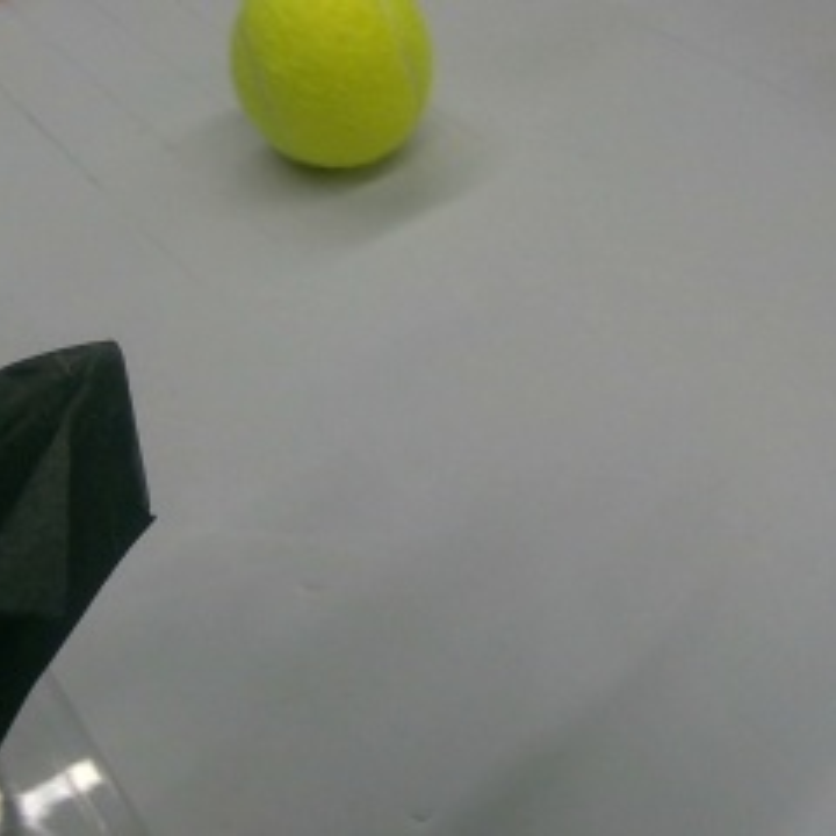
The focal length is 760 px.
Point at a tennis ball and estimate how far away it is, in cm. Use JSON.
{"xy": [332, 57], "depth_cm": 22.9}
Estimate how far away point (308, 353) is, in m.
0.220
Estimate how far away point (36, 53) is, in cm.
31.9
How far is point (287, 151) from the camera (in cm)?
25.3
